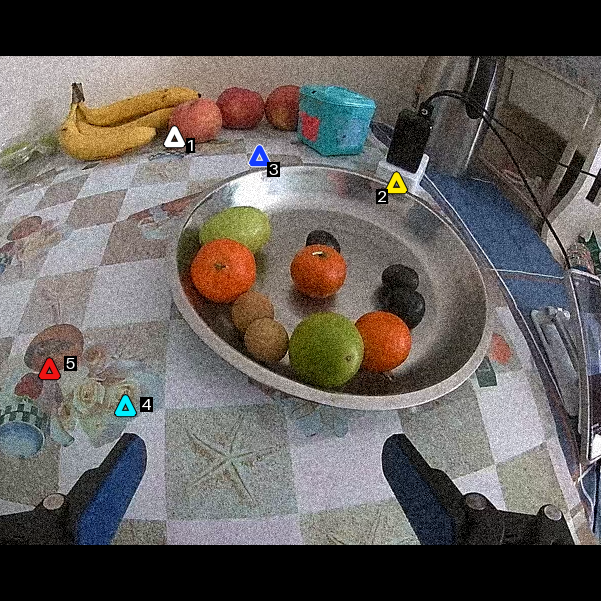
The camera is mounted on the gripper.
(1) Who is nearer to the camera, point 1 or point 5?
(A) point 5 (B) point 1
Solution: A
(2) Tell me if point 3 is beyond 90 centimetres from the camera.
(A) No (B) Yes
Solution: A
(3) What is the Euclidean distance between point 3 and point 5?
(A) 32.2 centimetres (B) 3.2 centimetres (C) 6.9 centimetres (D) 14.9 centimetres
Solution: A
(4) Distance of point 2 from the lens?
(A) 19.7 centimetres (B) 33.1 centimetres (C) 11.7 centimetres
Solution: B
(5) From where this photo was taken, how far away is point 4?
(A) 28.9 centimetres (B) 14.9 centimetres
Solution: B
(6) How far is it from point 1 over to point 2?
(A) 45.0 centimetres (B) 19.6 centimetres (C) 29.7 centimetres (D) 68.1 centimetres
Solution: C
